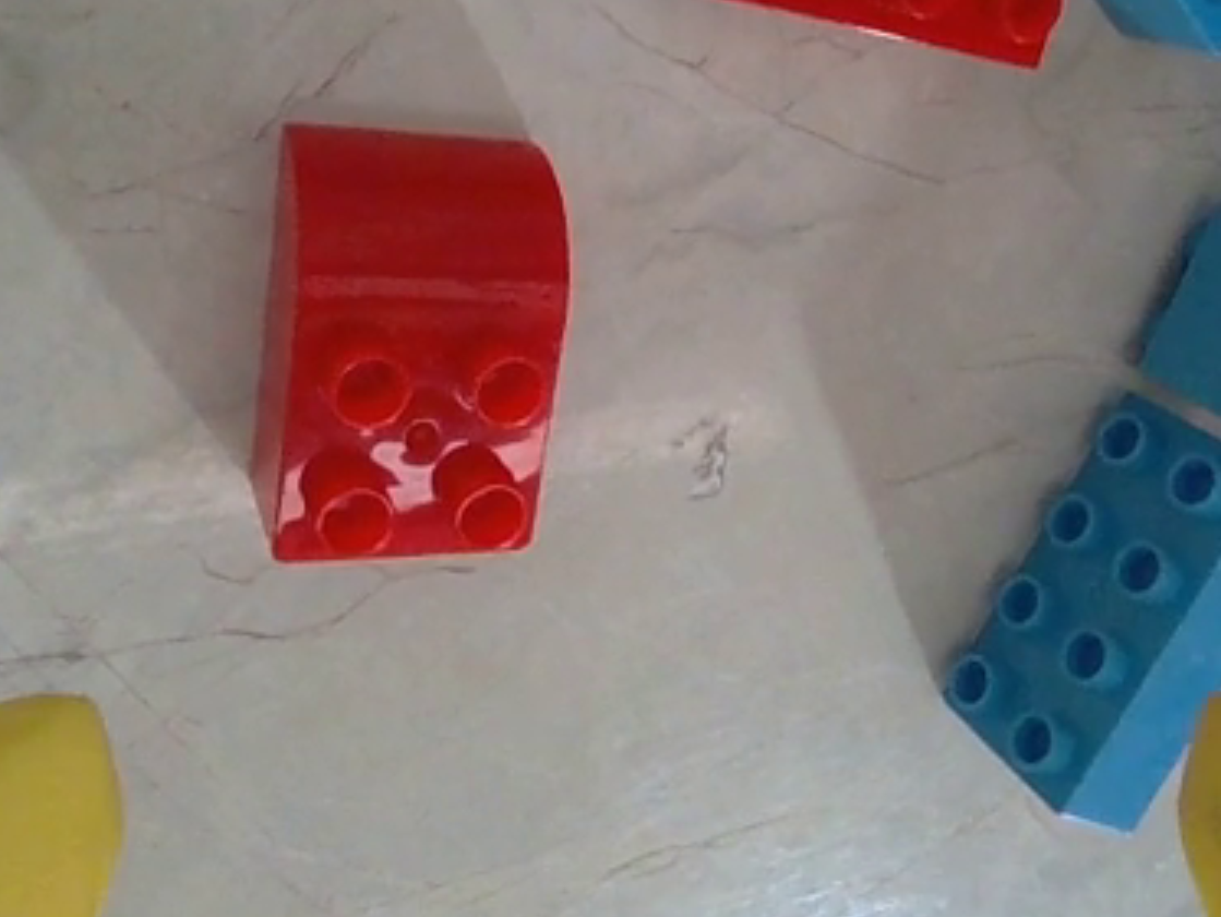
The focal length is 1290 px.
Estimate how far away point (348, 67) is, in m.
0.151
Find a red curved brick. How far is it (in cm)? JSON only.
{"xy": [414, 345], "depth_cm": 14.3}
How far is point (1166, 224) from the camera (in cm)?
21.2
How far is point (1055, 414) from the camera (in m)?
0.215
